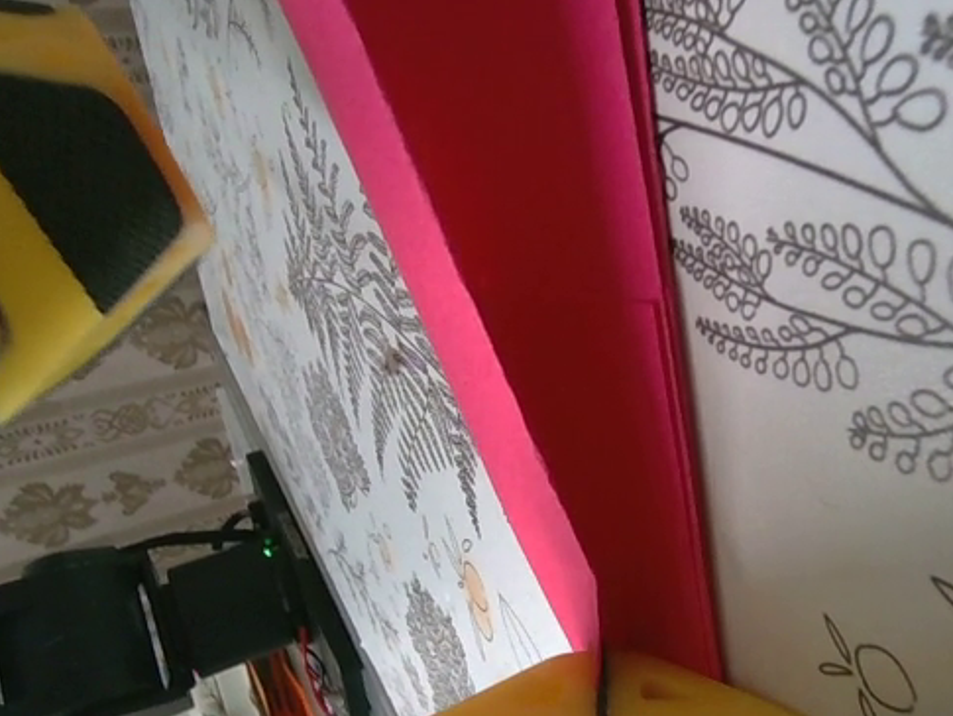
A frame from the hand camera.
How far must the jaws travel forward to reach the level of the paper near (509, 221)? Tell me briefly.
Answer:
Estimated 0.7 centimeters.
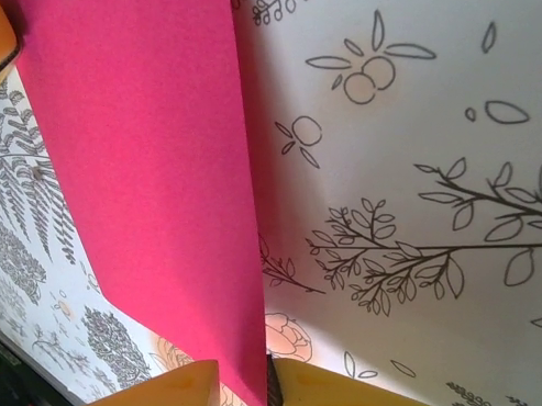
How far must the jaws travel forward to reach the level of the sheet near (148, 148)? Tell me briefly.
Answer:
Estimated 3.1 centimeters.
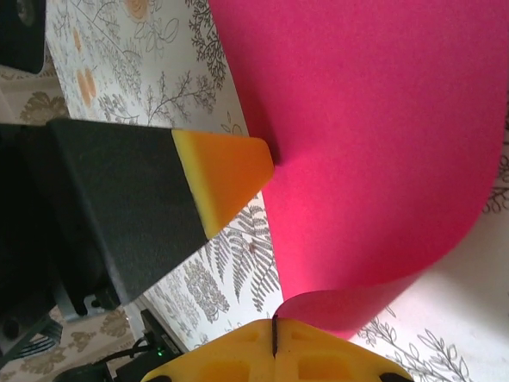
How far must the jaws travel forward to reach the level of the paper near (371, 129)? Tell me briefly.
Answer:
Estimated 2.4 centimeters.
